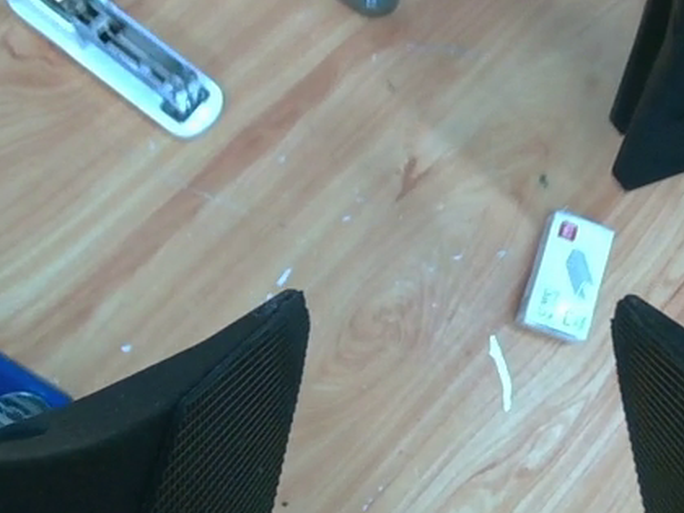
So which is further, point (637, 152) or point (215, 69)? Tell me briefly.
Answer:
It's point (215, 69).
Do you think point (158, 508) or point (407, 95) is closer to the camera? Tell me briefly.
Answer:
The closer one is point (158, 508).
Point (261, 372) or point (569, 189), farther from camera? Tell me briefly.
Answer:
Point (569, 189), it's more distant.
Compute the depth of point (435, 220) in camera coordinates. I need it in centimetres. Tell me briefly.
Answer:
Its depth is about 33.1 cm.
